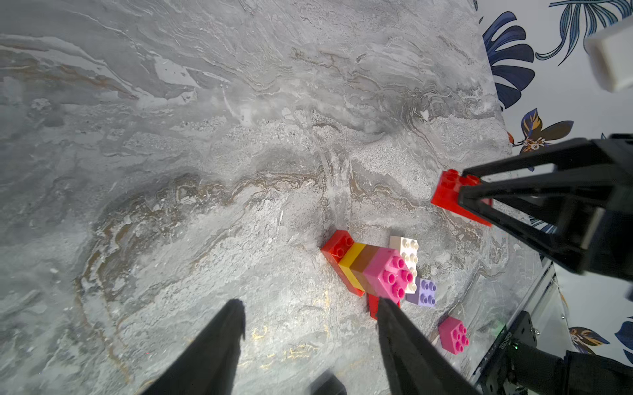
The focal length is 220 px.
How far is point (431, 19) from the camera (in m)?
0.406
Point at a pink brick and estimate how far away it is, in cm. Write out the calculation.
Pixel: (453, 338)
Opposite edges: (440, 338), (466, 332)
Apparent span = sqrt((466 - 440)^2 + (338 - 332)^2) = 27 px
Actual span: about 3.9 cm
Depth = focal length * actual span / apparent span = 220 * 3.9 / 27 = 31.8 cm
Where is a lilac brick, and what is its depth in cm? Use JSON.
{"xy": [423, 297], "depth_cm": 28.8}
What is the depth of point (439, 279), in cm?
34.2
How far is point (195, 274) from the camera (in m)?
0.187
